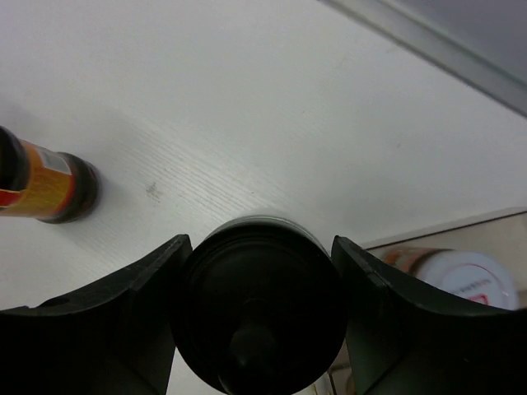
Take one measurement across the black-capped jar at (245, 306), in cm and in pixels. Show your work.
Actual size ≈ 5.6 cm
Opposite edges: (174, 306), (342, 306)
Size in pixels = 342 - 174 = 168 px
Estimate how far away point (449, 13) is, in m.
0.33
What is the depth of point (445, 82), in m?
0.32
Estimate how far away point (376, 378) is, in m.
0.09
